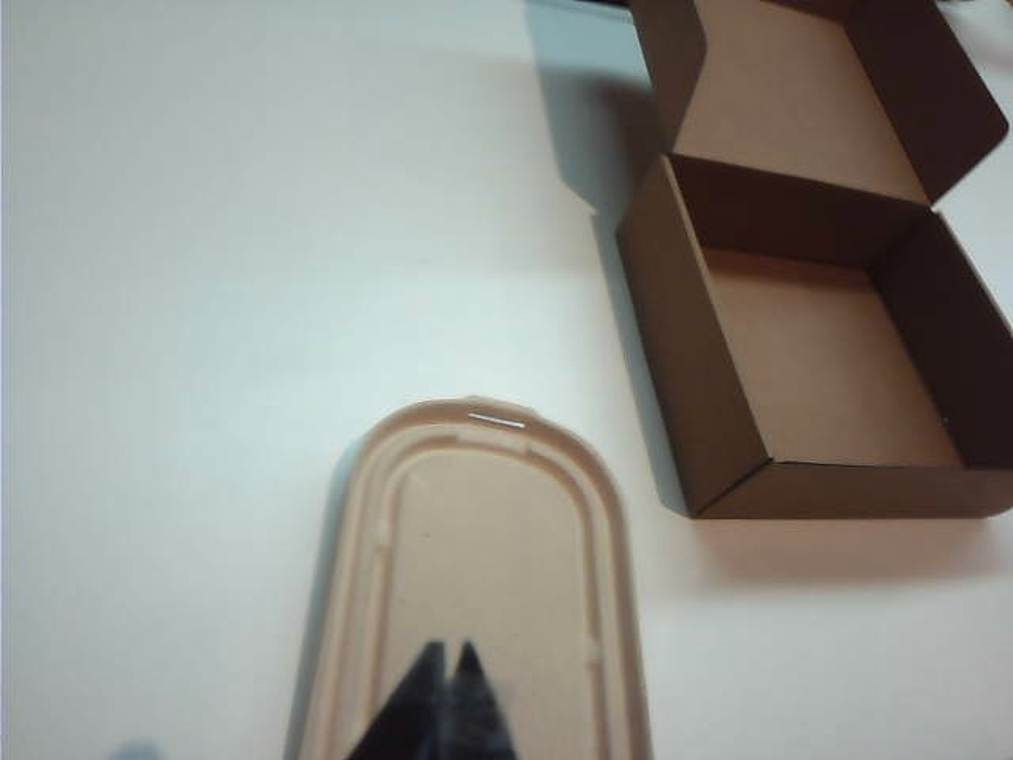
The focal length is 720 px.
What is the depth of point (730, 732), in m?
0.292
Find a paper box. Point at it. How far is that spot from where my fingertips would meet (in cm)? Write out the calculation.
Where the fingertips would meet: pixel (449, 670), depth ≈ 9.5 cm
Paper box: pixel (814, 339), depth ≈ 44.3 cm
Forward = object depth - fingertip depth = 44.3 - 9.5 = 34.8 cm
Right of the fingertips ≈ 19.0 cm
Down from the fingertips ≈ -6.4 cm
Total distance = √(forward² + right² + down²) = √(34.8² + 19.0² + (-6.4)²) = 40.2 cm
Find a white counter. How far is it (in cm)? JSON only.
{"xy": [206, 238], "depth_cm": 33.4}
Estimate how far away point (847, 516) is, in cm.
37.1
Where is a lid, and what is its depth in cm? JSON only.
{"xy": [475, 588], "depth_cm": 28.7}
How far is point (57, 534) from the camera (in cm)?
24.8
